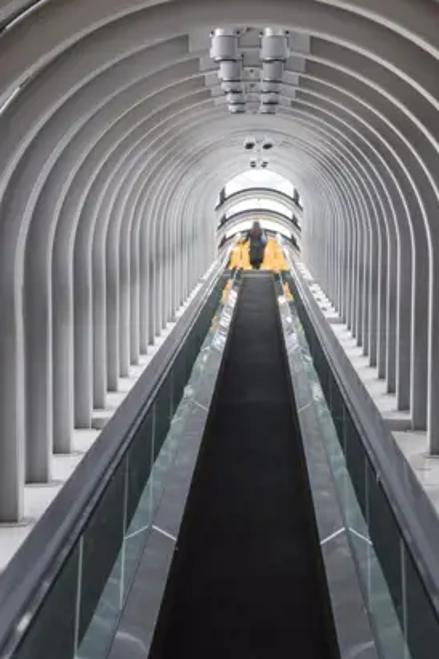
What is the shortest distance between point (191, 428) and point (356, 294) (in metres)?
9.14

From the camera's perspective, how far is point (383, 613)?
8.10 metres

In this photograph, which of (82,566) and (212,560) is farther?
(212,560)

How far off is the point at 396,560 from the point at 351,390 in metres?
4.99

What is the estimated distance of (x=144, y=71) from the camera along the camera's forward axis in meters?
10.8

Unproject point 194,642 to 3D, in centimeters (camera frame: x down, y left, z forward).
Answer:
(204, 16, 925)

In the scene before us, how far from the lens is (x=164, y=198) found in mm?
22411

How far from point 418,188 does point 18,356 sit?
4.69 m

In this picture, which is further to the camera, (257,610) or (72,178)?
(72,178)

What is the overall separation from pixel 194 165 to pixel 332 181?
2383 millimetres

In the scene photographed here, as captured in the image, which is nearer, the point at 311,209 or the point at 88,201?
the point at 88,201

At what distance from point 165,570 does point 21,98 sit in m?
3.27

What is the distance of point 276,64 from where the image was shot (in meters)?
12.1

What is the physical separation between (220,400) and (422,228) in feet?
13.7

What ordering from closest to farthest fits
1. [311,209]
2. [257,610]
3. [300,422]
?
[257,610]
[300,422]
[311,209]

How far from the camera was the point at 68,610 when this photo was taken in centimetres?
743

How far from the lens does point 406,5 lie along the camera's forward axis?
784cm

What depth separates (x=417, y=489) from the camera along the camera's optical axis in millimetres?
9412

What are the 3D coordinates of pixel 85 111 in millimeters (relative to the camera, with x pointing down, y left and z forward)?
(-1567, 962, 10335)

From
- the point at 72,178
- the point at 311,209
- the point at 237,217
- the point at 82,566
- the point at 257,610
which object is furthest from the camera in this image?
the point at 237,217

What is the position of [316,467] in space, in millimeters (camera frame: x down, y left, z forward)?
(1190, -837, 12266)

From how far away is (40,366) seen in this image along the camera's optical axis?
11.2 meters

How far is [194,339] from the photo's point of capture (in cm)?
1805
